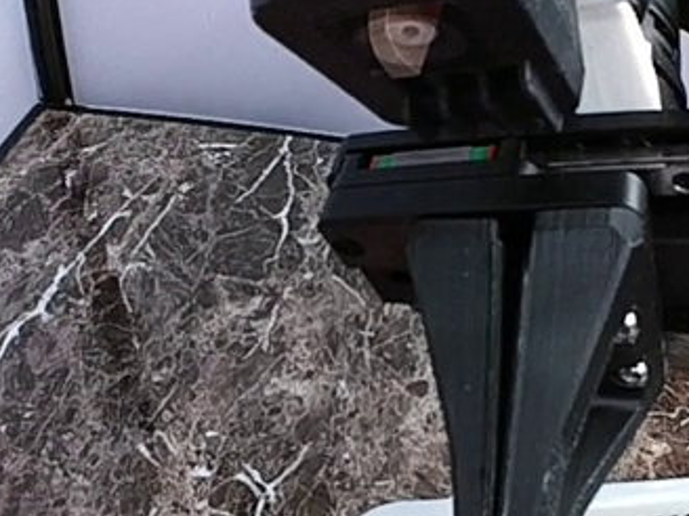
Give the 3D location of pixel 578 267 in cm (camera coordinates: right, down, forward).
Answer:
(4.2, 0.1, 12.5)

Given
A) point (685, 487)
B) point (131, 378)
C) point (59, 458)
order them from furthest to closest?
point (131, 378), point (59, 458), point (685, 487)

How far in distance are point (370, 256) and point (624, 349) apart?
0.060 m

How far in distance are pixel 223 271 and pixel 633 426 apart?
47.9 centimetres

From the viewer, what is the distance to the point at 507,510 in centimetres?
12.0

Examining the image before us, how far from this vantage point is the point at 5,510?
0.435 m

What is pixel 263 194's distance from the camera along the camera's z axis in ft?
2.217

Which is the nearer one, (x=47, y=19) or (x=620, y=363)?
(x=620, y=363)

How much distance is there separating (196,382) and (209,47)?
0.411 meters

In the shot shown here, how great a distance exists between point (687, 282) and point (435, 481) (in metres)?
0.353

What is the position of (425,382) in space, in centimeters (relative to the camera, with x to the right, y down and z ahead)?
(6.0, 9.3, 52.7)

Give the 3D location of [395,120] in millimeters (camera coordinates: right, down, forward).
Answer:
(8, -22, 116)

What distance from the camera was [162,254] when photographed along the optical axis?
0.613 meters

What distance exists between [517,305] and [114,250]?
1.749ft

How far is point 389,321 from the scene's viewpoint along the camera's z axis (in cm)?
57.0

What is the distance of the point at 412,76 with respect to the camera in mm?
104

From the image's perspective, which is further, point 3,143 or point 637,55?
point 3,143

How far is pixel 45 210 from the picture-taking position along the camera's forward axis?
650 mm

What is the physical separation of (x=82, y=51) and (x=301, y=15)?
31.61 inches

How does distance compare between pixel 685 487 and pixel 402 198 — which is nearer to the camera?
pixel 402 198

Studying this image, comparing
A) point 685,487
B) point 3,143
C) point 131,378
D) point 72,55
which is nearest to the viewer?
point 685,487

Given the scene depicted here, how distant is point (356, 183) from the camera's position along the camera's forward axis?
16.0 centimetres

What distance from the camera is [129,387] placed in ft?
1.690
